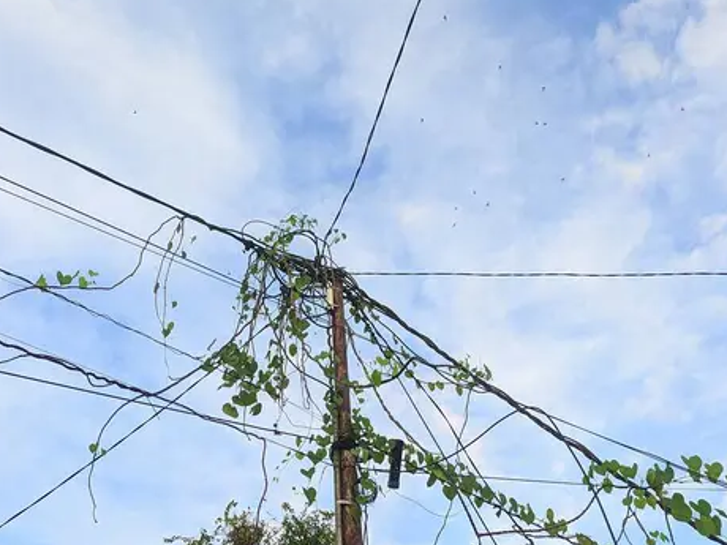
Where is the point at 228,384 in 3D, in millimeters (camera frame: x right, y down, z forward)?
(-703, 585, 3878)

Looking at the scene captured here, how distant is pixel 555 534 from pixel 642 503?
0.48m

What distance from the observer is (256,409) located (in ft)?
12.7

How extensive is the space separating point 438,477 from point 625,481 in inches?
37.4

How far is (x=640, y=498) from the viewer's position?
12.2ft

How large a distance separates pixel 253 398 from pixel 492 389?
4.76ft

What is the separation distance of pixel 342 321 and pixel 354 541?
1.31 m

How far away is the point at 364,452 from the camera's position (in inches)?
166

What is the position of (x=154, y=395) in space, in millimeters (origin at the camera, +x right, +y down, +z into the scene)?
(-1152, 680, 4091)

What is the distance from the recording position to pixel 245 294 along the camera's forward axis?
4445 mm

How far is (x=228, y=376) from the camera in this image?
3865 millimetres

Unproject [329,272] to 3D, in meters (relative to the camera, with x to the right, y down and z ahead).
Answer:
(-0.22, 0.00, 4.77)

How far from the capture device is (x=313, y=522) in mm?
11981

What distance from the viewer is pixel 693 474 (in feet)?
12.0

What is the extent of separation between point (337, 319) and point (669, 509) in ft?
6.87

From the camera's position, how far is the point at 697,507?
356 cm

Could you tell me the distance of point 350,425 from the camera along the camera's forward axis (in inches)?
168
